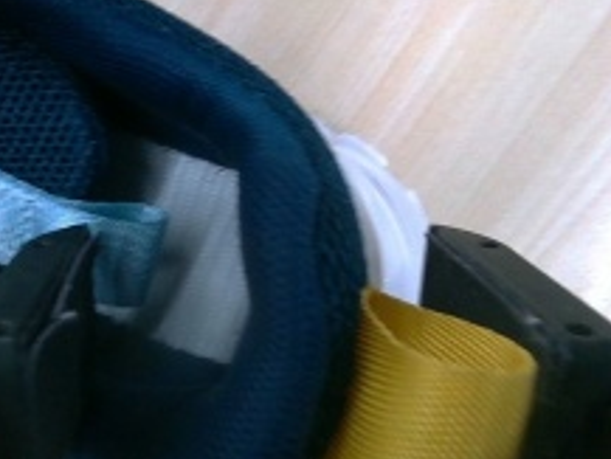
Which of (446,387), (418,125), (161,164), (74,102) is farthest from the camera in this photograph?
(418,125)

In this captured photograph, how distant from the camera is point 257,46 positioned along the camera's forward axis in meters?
0.16

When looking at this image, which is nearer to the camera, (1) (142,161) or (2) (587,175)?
(1) (142,161)

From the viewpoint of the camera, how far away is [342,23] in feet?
0.55

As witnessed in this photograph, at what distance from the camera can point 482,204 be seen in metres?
0.17

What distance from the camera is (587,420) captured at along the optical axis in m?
0.08

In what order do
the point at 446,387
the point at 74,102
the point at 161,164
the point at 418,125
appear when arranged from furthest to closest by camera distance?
the point at 418,125 > the point at 161,164 > the point at 74,102 > the point at 446,387

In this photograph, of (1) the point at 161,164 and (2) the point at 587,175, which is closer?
(1) the point at 161,164

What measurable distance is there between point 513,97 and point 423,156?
0.03 metres

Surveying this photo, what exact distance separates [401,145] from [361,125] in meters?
0.01

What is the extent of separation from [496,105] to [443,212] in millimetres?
32

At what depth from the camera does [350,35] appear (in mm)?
168

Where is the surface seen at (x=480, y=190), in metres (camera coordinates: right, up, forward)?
(0.046, 0.011, 0.175)

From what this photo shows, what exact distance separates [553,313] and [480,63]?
0.353 feet

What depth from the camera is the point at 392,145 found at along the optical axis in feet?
0.56

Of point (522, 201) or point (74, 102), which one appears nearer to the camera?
point (74, 102)

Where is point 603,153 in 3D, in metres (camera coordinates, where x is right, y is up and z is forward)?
(0.078, 0.020, 0.178)

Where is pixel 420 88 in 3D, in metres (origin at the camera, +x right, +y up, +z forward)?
(0.030, 0.038, 0.171)

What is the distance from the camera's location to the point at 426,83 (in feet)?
0.56

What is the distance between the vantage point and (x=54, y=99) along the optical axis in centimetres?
11.5

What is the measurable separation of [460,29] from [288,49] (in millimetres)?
46

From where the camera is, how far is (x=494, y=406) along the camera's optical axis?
0.07m
